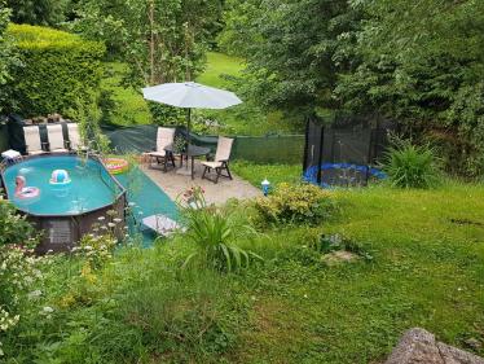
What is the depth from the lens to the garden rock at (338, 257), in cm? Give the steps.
Opposite edges: (321, 260), (357, 254)
Physical size across the view ≈ 32.0 cm
Apparent size = √((357 − 321)² + (260 − 254)²) = 36 px
Focal length ≈ 520 px
Distance from the camera = focal length × physical size ÷ apparent size = 520 × 32.0 ÷ 36 = 462.2 cm
